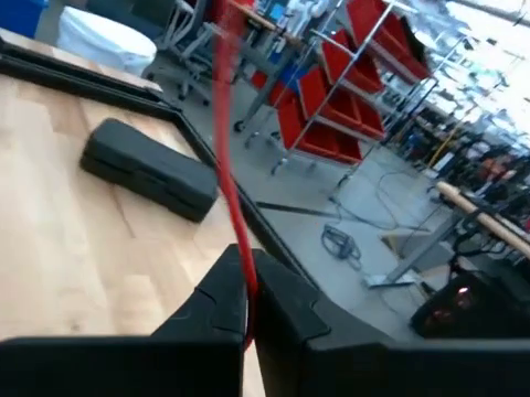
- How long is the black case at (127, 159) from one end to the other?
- Roughly 15.2 centimetres.
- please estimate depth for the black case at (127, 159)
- It's 38.7 centimetres away.
